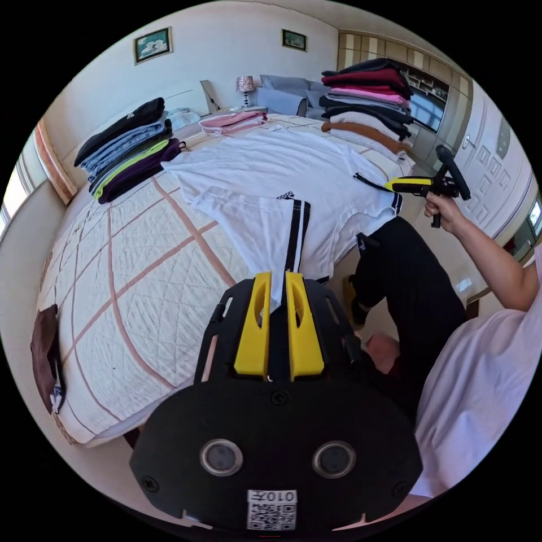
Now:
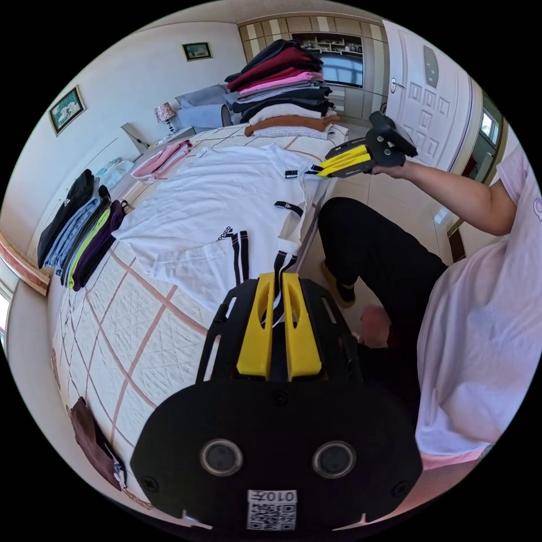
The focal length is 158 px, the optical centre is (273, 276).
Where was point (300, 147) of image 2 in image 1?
[371, 158]
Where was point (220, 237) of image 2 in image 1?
[279, 197]
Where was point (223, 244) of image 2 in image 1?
[282, 204]
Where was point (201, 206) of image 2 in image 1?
[267, 167]
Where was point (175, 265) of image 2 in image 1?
[224, 202]
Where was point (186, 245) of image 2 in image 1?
[241, 191]
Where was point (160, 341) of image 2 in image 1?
[171, 271]
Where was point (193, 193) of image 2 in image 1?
[260, 155]
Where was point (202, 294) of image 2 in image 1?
[243, 238]
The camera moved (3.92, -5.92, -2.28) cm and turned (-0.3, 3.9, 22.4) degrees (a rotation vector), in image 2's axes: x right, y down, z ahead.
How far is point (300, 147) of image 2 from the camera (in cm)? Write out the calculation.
Match in image 1: (371, 158)
Lens distortion: too large to triangulate
Depth by eye: about 41.6 cm
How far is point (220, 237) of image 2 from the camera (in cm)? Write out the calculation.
Match in image 1: (279, 197)
Lens distortion: too large to triangulate
Depth by eye: about 28.3 cm
